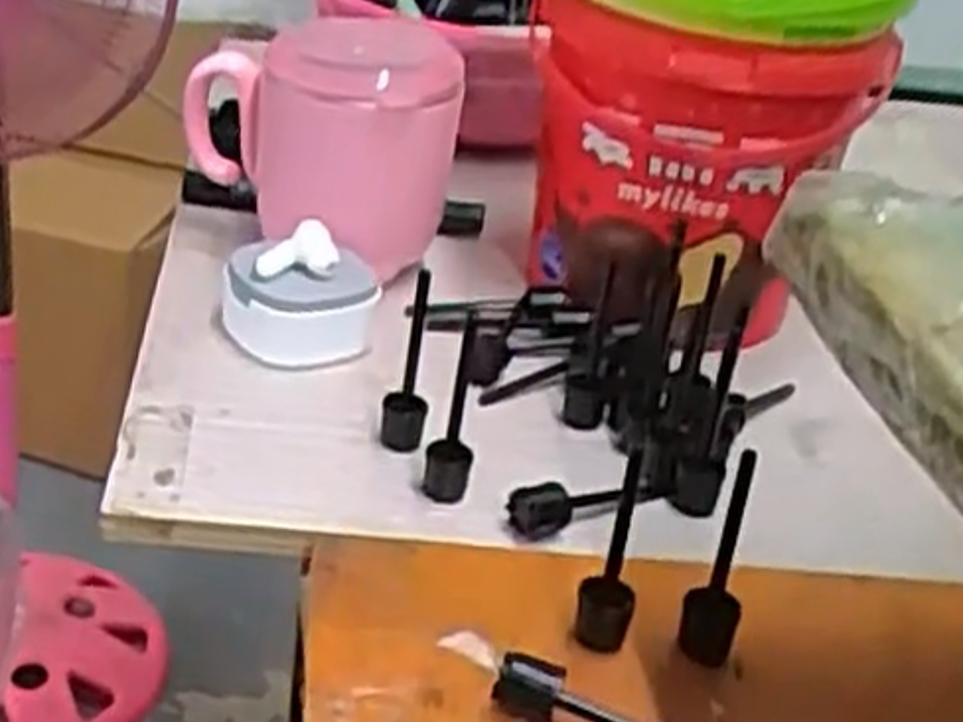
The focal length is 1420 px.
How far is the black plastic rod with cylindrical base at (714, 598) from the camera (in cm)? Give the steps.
Opposite edges: (756, 451), (696, 664)
Physical size ~ 5.9 cm
Apparent size = sqrt((756 - 696)**2 + (664 - 451)**2) = 221 px
Distance = focal length * physical size / apparent size = 1420 * 5.9 / 221 = 37.9 cm
